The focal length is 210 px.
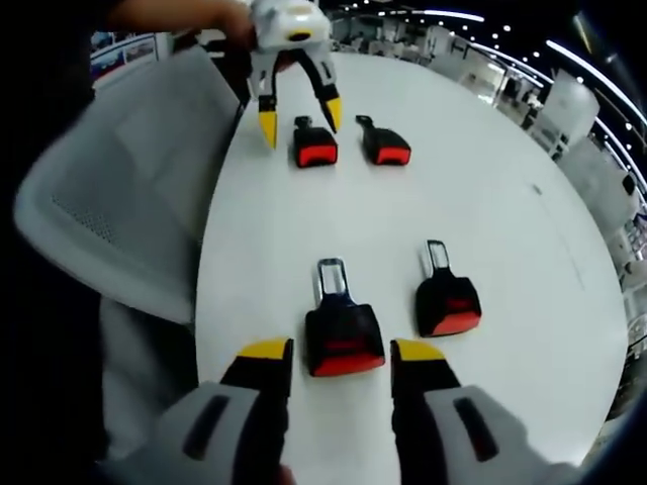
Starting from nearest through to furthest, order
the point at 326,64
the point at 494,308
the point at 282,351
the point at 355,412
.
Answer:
the point at 282,351 → the point at 355,412 → the point at 494,308 → the point at 326,64

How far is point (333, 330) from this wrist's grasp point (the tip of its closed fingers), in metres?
0.01

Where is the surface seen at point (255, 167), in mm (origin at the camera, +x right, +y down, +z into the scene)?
(-94, -102, 245)

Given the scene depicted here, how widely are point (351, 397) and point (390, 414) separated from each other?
0.04 m

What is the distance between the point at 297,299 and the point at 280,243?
0.06 metres

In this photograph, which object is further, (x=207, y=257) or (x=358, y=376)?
(x=207, y=257)

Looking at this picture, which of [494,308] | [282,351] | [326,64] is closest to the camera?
[282,351]

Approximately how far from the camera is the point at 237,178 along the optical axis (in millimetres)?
234

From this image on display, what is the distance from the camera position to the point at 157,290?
0.13m

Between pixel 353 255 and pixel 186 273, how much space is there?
0.16 metres

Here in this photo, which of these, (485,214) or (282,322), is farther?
(485,214)

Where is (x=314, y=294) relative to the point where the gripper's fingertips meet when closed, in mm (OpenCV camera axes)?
(-16, -25, 41)

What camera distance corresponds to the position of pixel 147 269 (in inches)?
5.00

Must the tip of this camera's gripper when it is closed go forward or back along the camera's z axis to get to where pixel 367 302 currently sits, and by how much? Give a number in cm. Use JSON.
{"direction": "forward", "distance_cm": 4.0}

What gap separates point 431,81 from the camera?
0.71 m

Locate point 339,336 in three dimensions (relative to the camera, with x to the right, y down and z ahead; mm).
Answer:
(6, 55, 125)

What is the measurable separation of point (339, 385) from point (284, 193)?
0.19 metres

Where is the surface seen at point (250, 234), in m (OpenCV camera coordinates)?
(-0.075, -0.012, 0.193)

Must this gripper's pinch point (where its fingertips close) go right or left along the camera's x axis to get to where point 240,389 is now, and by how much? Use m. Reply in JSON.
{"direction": "left", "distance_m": 0.036}

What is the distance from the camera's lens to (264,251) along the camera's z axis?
18.4cm

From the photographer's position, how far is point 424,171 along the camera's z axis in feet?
0.86

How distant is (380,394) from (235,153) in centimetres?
32.8

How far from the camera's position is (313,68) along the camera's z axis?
18.9 centimetres

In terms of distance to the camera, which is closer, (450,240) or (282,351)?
(282,351)

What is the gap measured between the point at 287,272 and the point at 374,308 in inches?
3.03

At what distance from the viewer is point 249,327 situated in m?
0.15

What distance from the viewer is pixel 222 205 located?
0.689ft
